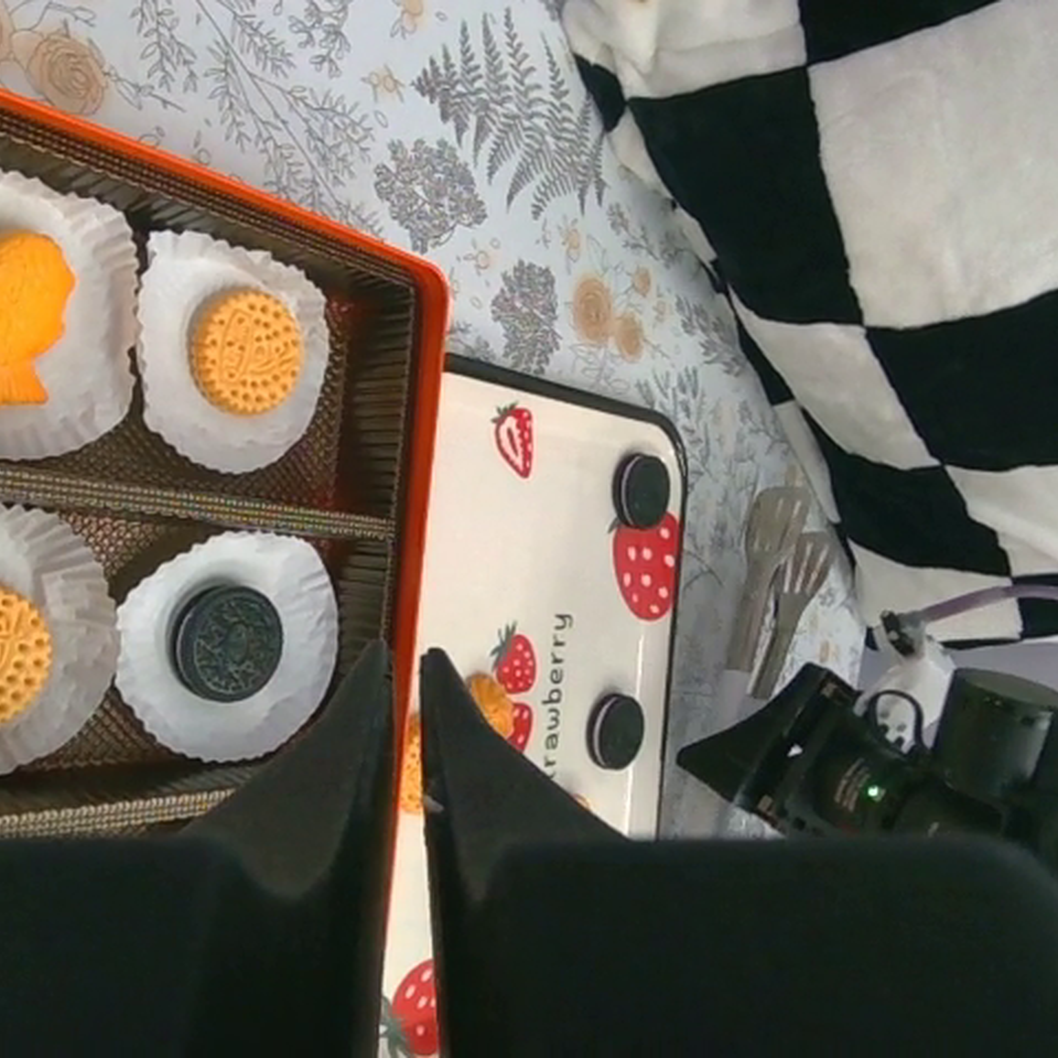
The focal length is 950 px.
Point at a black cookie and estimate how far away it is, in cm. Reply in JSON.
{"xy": [228, 629], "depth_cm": 37.0}
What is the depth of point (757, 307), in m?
0.58
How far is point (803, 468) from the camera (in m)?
0.77
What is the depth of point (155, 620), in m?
0.36
